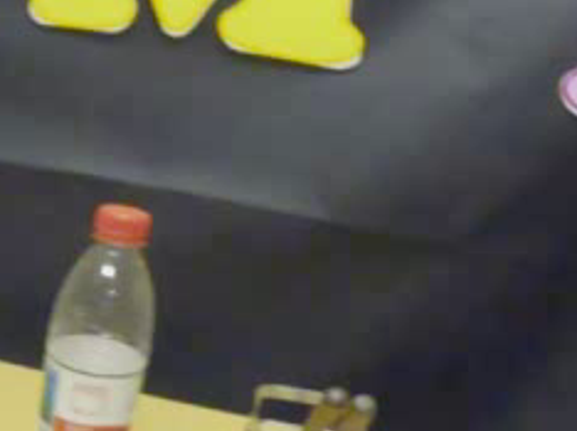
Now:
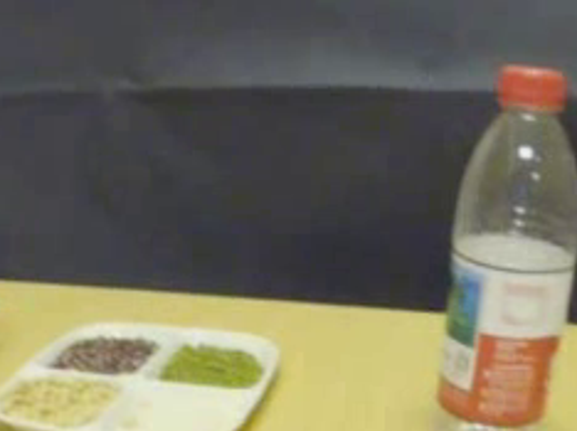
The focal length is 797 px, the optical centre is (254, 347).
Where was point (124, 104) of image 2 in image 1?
out of view
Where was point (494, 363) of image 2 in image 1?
out of view
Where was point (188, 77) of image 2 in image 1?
out of view
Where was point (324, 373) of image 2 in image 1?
out of view
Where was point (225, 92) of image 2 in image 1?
out of view
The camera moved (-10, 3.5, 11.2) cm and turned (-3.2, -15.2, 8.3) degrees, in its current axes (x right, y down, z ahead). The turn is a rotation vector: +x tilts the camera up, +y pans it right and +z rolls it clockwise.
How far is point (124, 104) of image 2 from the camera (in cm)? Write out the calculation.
In image 1: out of view, so can't triangulate
Estimated depth ≈ 72.8 cm
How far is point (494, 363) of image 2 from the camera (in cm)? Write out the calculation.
In image 1: out of view, so can't triangulate
Estimated depth ≈ 38.1 cm
